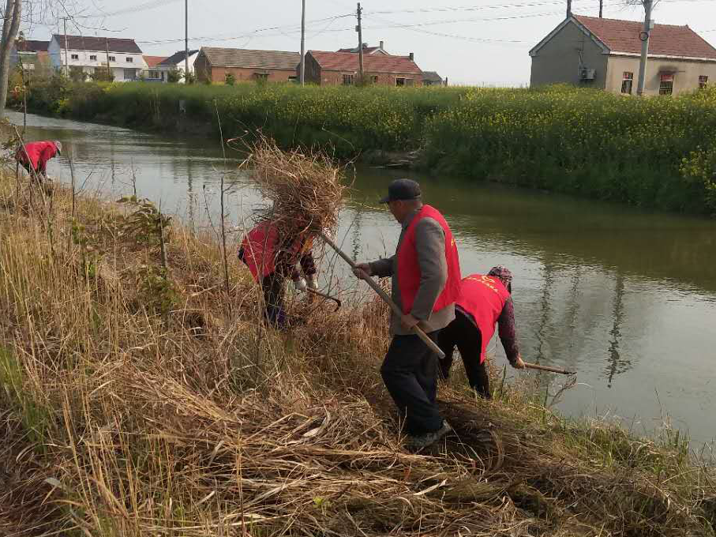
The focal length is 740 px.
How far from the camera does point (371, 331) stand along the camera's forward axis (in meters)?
5.84

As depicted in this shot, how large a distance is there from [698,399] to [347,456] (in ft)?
13.6

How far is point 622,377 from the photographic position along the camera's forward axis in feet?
21.9

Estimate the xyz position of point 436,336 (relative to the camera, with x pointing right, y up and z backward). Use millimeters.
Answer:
(445, -389, -4199)

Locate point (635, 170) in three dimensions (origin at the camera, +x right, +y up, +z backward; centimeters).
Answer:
(657, 231, -1740)

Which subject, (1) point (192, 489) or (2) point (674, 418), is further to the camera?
(2) point (674, 418)

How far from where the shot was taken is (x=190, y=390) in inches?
138

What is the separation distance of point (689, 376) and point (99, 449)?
18.3 feet

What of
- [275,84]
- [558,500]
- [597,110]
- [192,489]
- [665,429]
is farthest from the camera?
[275,84]

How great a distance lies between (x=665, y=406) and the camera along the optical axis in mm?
6041

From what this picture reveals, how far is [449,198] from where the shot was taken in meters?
17.8

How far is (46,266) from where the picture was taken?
4578 mm

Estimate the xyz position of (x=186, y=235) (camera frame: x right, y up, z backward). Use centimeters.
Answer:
(-188, 36, -817)

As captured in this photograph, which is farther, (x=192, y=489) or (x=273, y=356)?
(x=273, y=356)

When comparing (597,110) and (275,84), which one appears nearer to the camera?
(597,110)

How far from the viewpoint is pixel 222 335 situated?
4.04 metres

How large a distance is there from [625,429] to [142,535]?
3.70 metres

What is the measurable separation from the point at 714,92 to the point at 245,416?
19.8 m

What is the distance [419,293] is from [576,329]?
4716mm

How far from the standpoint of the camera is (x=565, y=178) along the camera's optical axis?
1908cm

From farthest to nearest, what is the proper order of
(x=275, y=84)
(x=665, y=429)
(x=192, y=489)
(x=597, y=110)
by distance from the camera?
(x=275, y=84) > (x=597, y=110) > (x=665, y=429) > (x=192, y=489)

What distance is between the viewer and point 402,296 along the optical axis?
3.95 metres

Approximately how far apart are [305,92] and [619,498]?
93.8ft
